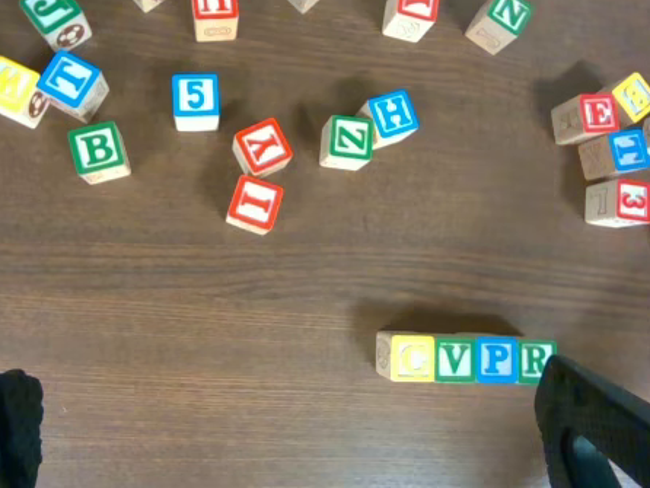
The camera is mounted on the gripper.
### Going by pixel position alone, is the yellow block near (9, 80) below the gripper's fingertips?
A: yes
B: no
B

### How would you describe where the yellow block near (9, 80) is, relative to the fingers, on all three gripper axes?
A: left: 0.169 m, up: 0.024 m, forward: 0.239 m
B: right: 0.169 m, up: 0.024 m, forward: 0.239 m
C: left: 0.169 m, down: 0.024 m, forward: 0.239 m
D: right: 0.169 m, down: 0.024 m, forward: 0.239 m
A

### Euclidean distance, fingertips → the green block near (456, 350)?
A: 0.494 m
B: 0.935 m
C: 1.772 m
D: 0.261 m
D

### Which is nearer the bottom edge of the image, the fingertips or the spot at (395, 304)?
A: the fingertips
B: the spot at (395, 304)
A

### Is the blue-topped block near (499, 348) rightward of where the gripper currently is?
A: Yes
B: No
A

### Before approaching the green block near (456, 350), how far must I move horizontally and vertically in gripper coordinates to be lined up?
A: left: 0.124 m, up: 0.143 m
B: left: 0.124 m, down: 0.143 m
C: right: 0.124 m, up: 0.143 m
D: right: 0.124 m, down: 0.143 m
D

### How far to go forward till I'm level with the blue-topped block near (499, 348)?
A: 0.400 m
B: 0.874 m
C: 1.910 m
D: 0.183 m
D

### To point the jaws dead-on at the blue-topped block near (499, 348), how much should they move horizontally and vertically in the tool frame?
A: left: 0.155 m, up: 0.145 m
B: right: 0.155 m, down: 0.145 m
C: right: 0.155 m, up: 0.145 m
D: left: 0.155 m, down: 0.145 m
B

